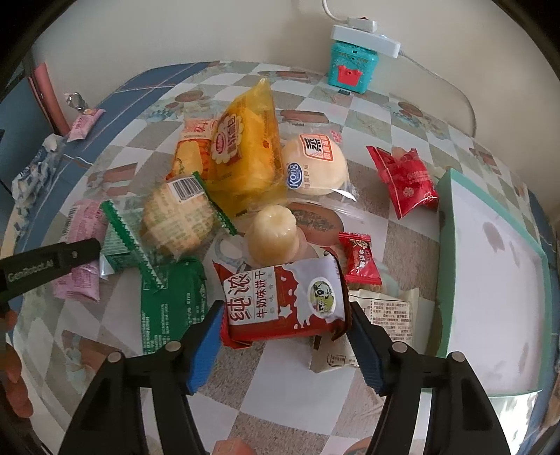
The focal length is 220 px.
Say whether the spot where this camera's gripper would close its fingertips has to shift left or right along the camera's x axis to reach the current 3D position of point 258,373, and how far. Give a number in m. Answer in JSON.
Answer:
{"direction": "left", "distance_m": 0.018}

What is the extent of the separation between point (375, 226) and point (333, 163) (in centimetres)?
6.6

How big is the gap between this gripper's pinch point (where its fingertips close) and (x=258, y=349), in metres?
0.037

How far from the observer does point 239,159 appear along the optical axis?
0.132m

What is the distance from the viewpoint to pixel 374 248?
16.8 centimetres

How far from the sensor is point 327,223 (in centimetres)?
17.6

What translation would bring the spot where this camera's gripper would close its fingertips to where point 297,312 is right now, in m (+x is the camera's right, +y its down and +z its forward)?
(0.006, -0.003, -0.024)

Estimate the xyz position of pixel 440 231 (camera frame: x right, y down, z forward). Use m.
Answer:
(0.161, -0.016, 0.177)

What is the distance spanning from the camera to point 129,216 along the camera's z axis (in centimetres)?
13.8

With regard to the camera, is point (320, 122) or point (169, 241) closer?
point (169, 241)

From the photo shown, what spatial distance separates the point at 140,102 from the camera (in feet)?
0.886

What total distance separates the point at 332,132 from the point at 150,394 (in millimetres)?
264

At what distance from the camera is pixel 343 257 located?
0.164m

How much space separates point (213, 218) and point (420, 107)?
17.58 inches

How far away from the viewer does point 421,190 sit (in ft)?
0.506

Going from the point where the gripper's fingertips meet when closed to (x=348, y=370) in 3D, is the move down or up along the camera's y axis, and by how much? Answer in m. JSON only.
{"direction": "down", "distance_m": 0.050}

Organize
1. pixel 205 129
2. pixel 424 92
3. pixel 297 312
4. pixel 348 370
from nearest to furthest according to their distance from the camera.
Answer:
pixel 297 312, pixel 348 370, pixel 205 129, pixel 424 92

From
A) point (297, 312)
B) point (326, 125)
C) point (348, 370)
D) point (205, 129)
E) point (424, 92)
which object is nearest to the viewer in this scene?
point (297, 312)

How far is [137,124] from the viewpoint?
0.235 metres

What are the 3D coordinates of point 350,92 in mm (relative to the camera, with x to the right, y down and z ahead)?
(117, -272, 294)

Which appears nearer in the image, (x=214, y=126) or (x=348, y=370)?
(x=348, y=370)

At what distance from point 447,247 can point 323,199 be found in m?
0.124

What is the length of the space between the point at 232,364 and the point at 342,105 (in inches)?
13.58

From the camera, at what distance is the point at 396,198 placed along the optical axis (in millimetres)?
161

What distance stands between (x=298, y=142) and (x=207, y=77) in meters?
0.329

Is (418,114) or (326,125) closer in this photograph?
(326,125)

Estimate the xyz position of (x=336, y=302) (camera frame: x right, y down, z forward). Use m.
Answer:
(0.026, 0.027, 0.102)
